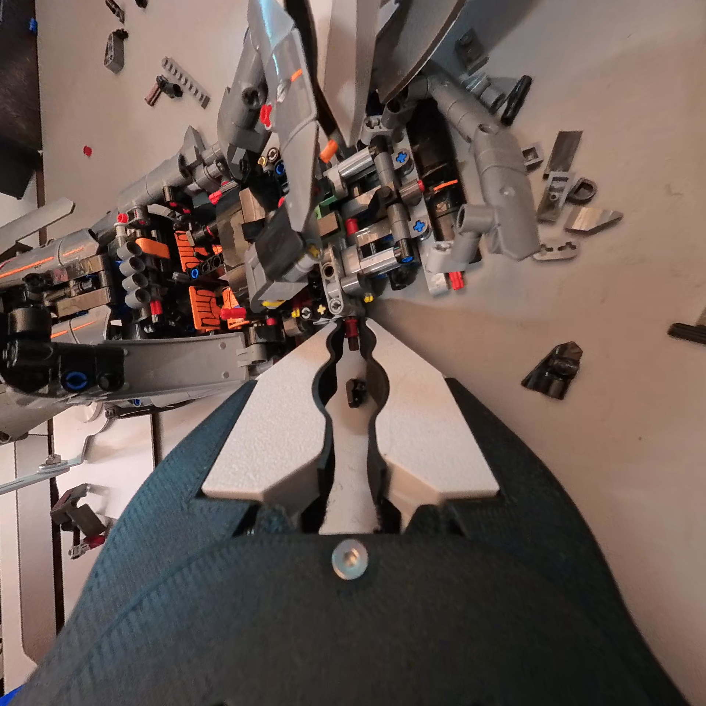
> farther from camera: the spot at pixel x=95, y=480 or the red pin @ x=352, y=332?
the spot at pixel x=95, y=480
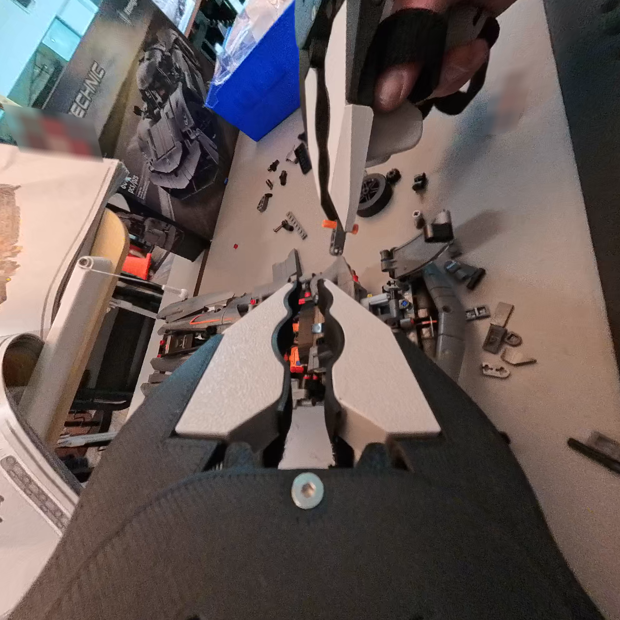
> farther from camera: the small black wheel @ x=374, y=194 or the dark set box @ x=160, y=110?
the dark set box
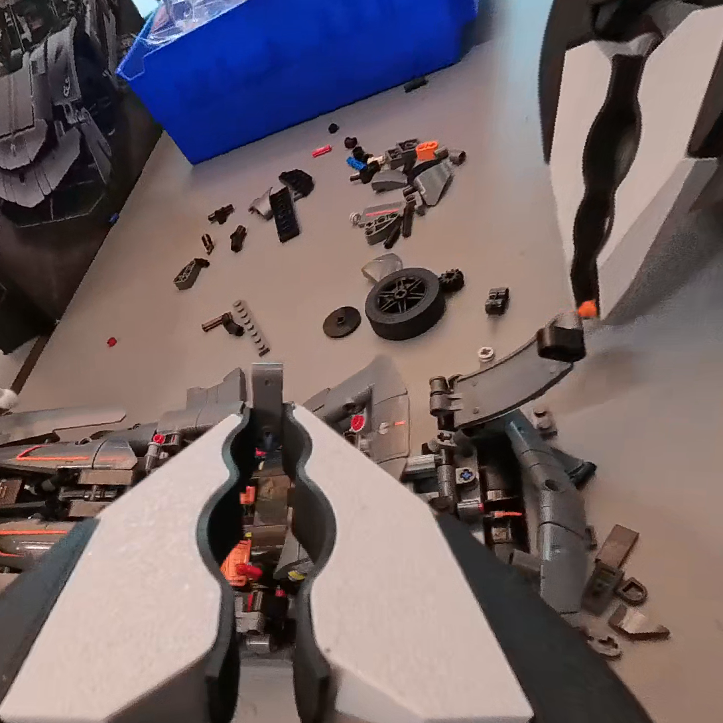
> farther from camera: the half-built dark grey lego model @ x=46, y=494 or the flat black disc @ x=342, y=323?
the flat black disc
